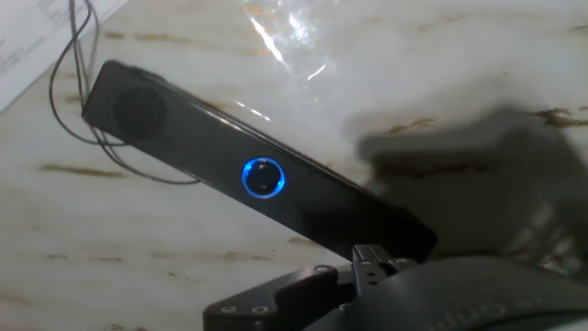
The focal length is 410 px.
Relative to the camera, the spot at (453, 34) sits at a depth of 37.6 cm.
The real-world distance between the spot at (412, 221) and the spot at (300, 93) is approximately 15.5 cm.
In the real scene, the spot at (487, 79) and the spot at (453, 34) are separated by 5.2 cm, point to point.
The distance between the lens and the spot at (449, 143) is 39.6 cm.
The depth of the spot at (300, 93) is 39.5 cm.
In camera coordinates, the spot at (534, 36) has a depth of 37.2 cm.
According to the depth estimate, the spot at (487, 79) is 38.2 cm from the camera.
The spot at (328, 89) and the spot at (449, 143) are 12.6 cm apart.
